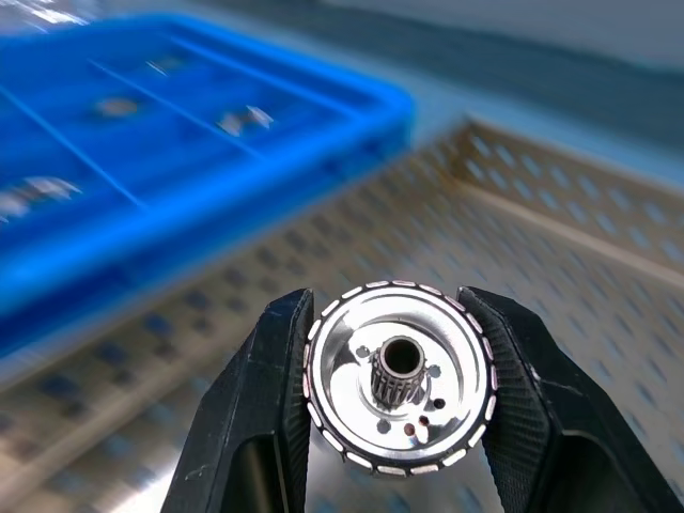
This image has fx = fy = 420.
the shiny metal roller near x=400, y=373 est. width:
1.4 in
